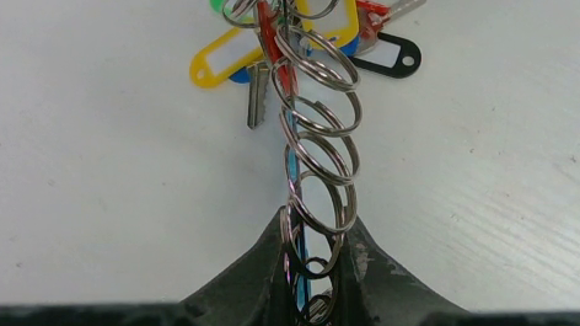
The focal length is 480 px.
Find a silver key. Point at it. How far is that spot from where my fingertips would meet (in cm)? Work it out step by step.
Where the fingertips would meet: at (317, 216), depth: about 14.9 cm
Silver key: at (252, 124), depth: about 23.8 cm
Forward = object depth - fingertip depth = 23.8 - 14.9 = 8.9 cm
Right of the fingertips: about -3.3 cm
Down from the fingertips: about -3.4 cm
Straight-line distance = sqrt(forward^2 + right^2 + down^2) = sqrt(8.9^2 + (-3.3)^2 + (-3.4)^2) = 10.1 cm
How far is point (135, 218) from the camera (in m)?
0.238
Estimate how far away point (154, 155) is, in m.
0.245
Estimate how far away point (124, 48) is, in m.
0.264
